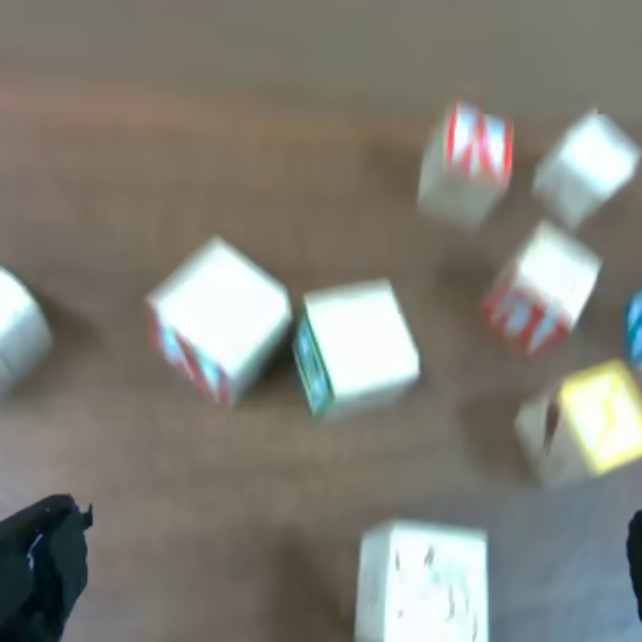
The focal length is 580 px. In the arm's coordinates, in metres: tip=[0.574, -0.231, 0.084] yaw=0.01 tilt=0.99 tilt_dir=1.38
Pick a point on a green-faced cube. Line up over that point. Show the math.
Green-faced cube: pixel (355, 348)
Going straight down, the gripper lands at: (275, 576)
Gap right in the picture ≈ 0.015 m
Gap up in the picture ≈ 0.064 m
Picture right, in the arm's axes = (cos(yaw), sin(yaw)) = (cos(0.01), sin(0.01)) = (1.000, 0.010)
Picture up, in the arm's axes = (-sin(yaw), cos(yaw)) = (-0.010, 1.000)
Move = gap right * picture right + gap up * picture up = 0.015 * (1.000, 0.010) + 0.064 * (-0.010, 1.000) = (0.014, 0.064) m
New position = tip + move = (0.574, -0.231) + (0.014, 0.064) = (0.588, -0.167) m
Length of the move = sqrt(0.014^2 + 0.064^2) = 0.066 m
Lined up to begin with (within 0.02 m)? 0.066 >= 0.02, so no
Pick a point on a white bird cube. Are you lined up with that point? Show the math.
White bird cube: pixel (220, 302)
Going straight down, the gripper lands at: (275, 576)
Gap right in the picture ≈ -0.028 m
Gap up in the picture ≈ 0.073 m
Picture right, in the arm's axes = (cos(yaw), sin(yaw)) = (cos(0.01), sin(0.01)) = (1.000, 0.010)
Picture up, in the arm's axes = (-sin(yaw), cos(yaw)) = (-0.010, 1.000)
Move = gap right * picture right + gap up * picture up = -0.028 * (1.000, 0.010) + 0.073 * (-0.010, 1.000) = (-0.029, 0.073) m
New position = tip + move = (0.574, -0.231) + (-0.029, 0.073) = (0.545, -0.158) m
Length of the move = sqrt((-0.029)^2 + 0.073^2) = 0.079 m
Lined up (within 0.02 m)? 0.079 >= 0.02, so no
